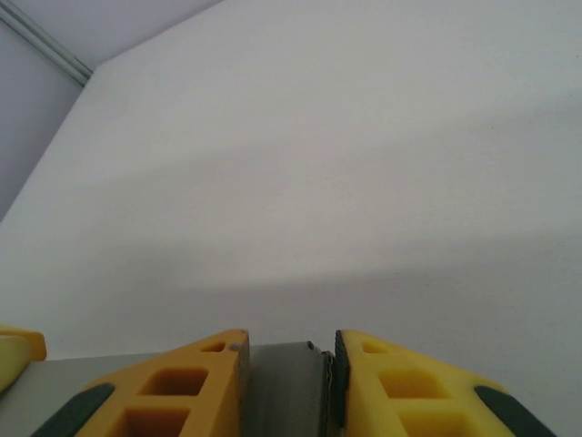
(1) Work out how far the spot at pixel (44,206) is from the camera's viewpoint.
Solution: Around 0.504 meters
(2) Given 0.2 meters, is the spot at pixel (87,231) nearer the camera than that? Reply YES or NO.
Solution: NO
